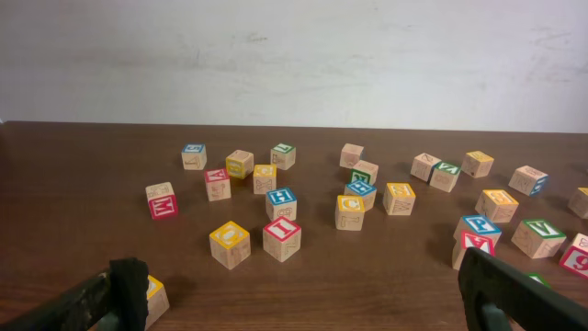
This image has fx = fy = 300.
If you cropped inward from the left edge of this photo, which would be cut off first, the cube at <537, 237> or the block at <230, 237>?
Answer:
the block
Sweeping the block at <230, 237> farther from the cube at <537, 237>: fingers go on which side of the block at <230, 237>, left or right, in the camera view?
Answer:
right
